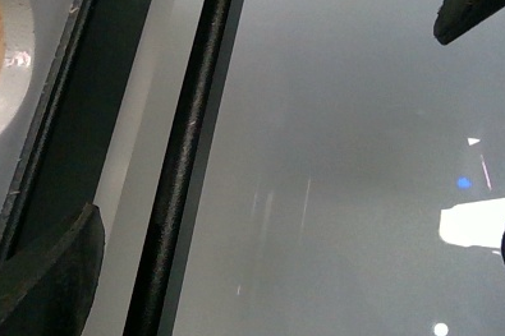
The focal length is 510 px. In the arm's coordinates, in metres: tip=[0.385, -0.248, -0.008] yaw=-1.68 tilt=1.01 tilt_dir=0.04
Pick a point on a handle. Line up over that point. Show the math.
Handle: pixel (191, 151)
Spot straight below the gripper: (343, 317)
Error right in the image ≈ -0.022 m
Error up in the image ≈ 0.016 m
Image right, in the arm's axes = (cos(yaw), sin(yaw)) = (cos(-1.68), sin(-1.68)) = (-0.109, -0.994)
Image up, in the arm's axes = (-sin(yaw), cos(yaw)) = (0.994, -0.109)
Move = error right × image right + error up × image up = -0.022 × (-0.109, -0.994) + 0.016 × (0.994, -0.109) = (0.018, 0.020) m
Target = tip + move = (0.385, -0.248) + (0.018, 0.020) = (0.403, -0.228) m
Distance to move = √(0.018² + 0.020²) = 0.027 m
Lined up already (within 0.02 m)? 0.027 ≥ 0.02, so no
